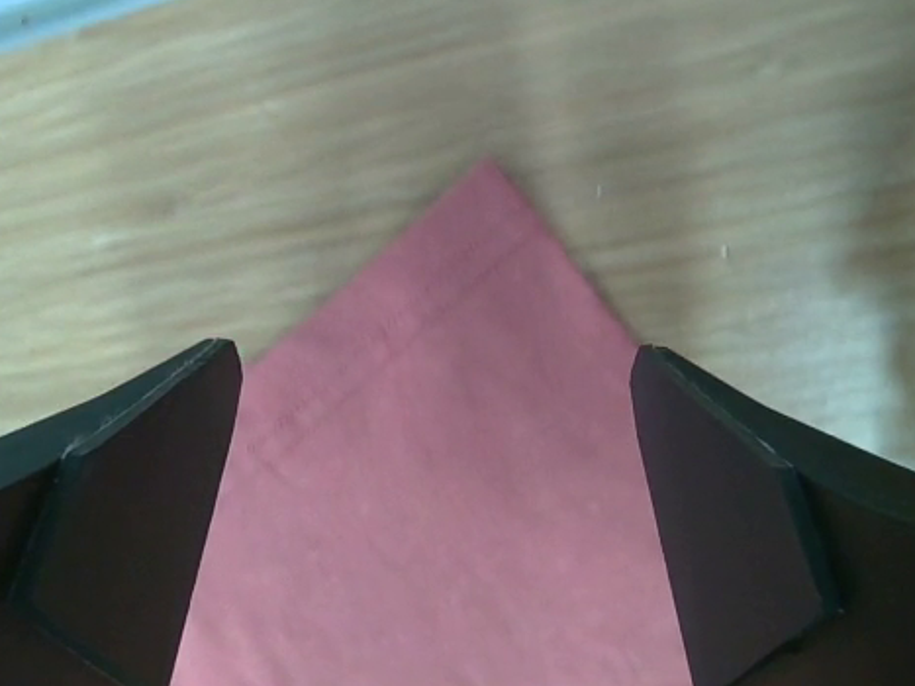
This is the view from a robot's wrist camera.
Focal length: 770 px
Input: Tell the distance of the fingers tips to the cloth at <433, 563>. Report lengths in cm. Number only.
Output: 7.3
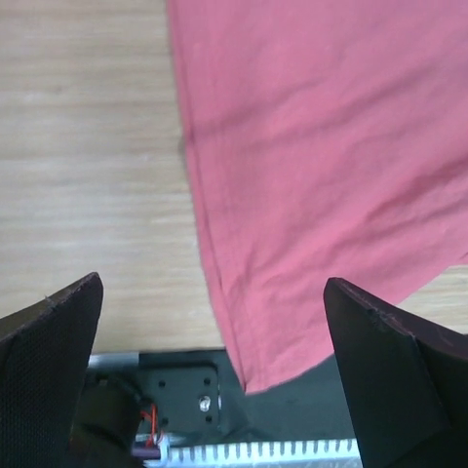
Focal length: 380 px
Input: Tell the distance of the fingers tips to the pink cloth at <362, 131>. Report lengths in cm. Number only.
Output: 21.3
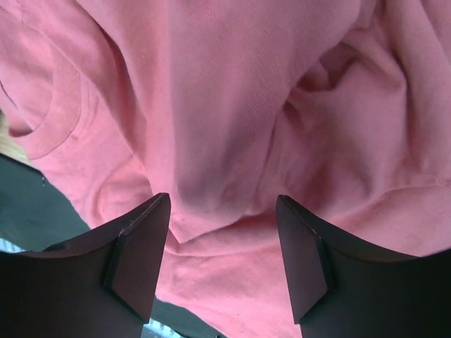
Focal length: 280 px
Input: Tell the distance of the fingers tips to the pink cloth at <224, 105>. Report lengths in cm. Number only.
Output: 6.7
